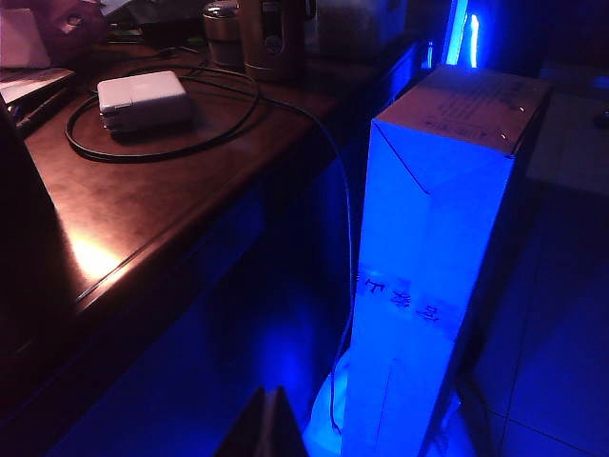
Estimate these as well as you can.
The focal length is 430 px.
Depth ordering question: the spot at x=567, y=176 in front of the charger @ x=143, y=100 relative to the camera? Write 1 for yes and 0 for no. 0
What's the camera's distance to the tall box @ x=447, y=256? 37.9 cm.
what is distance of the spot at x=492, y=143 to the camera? 31.5 cm.
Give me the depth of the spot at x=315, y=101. 45.7 cm.
